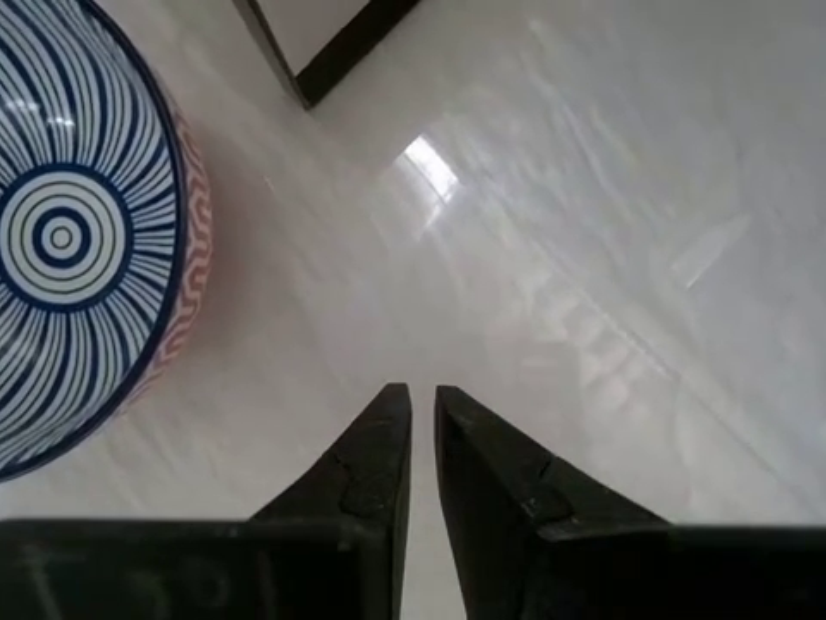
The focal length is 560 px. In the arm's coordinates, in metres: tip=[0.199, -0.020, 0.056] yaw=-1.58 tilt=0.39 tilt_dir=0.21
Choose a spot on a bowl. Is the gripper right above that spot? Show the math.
Bowl: at (14, 209)
Going straight down, the gripper lands at: (423, 376)
Error right in the image: about -0.128 m
Error up in the image: about 0.052 m
Image right, in the arm's axes = (cos(yaw), sin(yaw)) = (cos(-1.58), sin(-1.58)) = (-0.009, -1.000)
Image up, in the arm's axes = (-sin(yaw), cos(yaw)) = (1.000, -0.009)
Move = error right * image right + error up * image up = -0.128 * (-0.009, -1.000) + 0.052 * (1.000, -0.009) = (0.053, 0.128) m
Target = tip + move = (0.199, -0.020) + (0.053, 0.128) = (0.252, 0.108) m
Length of the move = sqrt(0.053^2 + 0.128^2) = 0.139 m
Lined up (within 0.02 m)? 0.139 >= 0.02, so no
